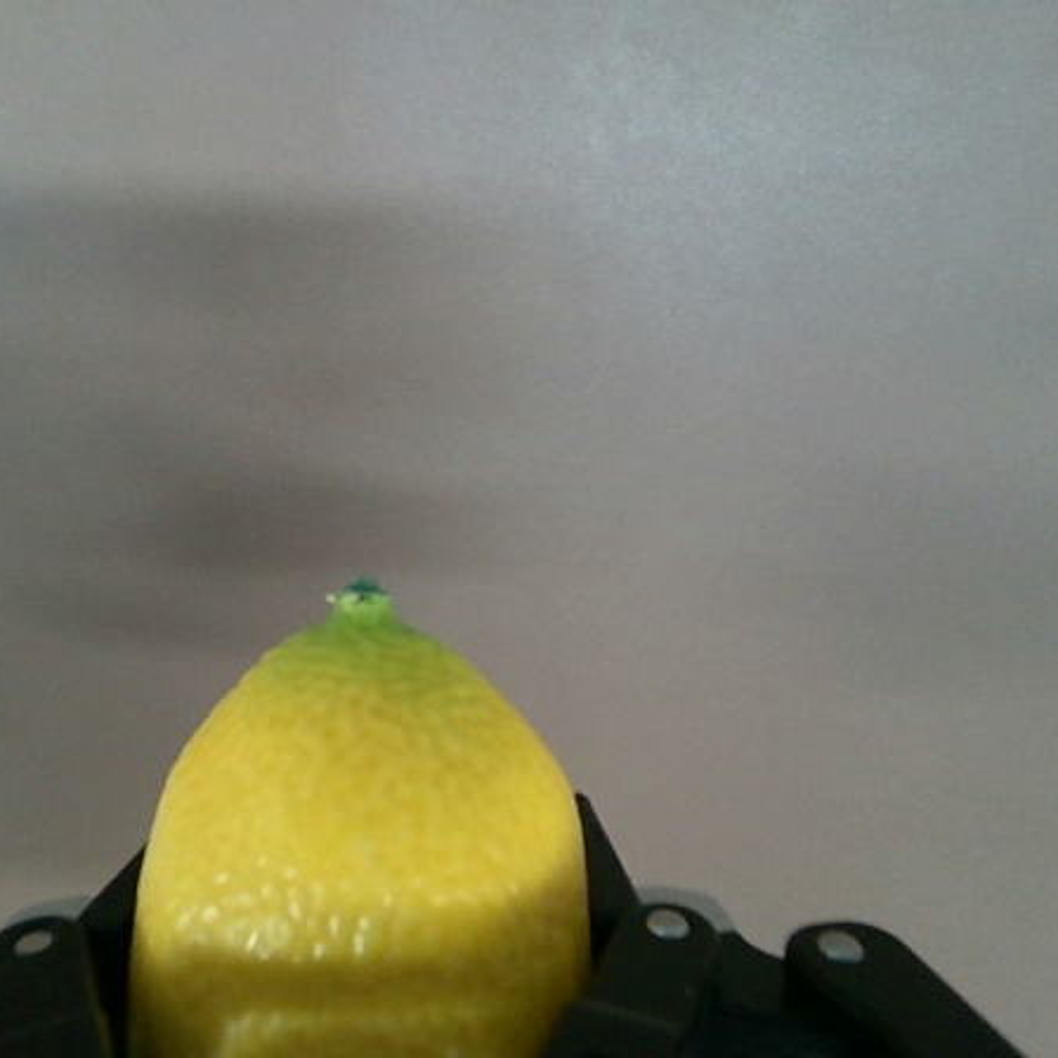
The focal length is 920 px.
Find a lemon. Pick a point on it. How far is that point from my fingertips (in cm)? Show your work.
Where the fingertips would meet: pixel (384, 827), depth: about 16.4 cm
Lemon: pixel (362, 891), depth: about 10.0 cm
Ahead = object depth - fingertip depth = 10.0 - 16.4 = -6.4 cm
Right of the fingertips: about 0.2 cm
Down from the fingertips: about -1.6 cm
Straight-line distance = sqrt(ahead^2 + right^2 + down^2) = sqrt((-6.4)^2 + 0.2^2 + (-1.6)^2) = 6.6 cm
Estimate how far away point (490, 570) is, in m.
0.336
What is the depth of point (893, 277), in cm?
29.9
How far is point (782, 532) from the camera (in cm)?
32.8
